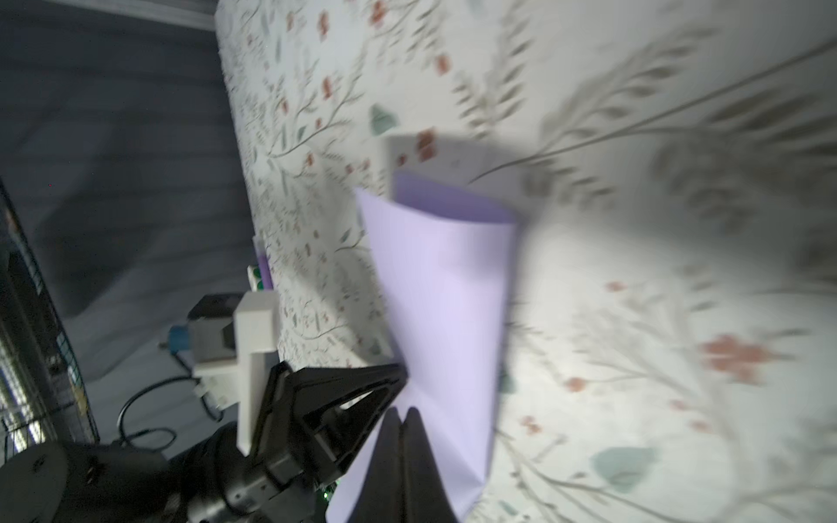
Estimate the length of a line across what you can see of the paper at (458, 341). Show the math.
Physical size ~ 17.1 cm
Opposite edges: (430, 180), (484, 483)
Size in the image = sqrt((484 - 430)**2 + (483 - 180)**2) = 308 px
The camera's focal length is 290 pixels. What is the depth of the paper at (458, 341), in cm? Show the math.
Distance = focal length * physical size / size in the image = 290 * 17.1 / 308 = 16.1 cm
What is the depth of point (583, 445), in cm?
12.4
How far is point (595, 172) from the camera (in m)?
0.101
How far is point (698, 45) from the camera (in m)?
0.076
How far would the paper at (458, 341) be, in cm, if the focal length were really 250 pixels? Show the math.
Distance = focal length * physical size / size in the image = 250 * 17.1 / 308 = 13.9 cm
